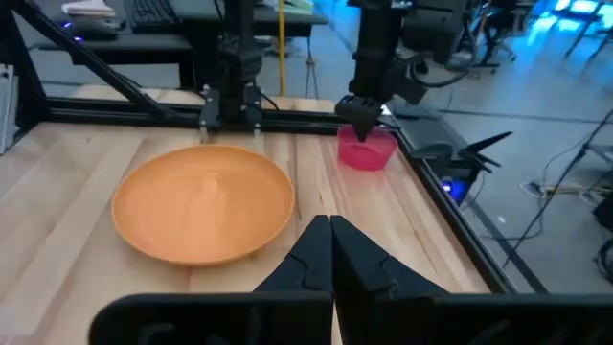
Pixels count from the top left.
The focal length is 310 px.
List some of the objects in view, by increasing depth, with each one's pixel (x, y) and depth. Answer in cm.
1. orange plate: [213, 204], 46.8 cm
2. black computer mouse: [94, 30], 81.1 cm

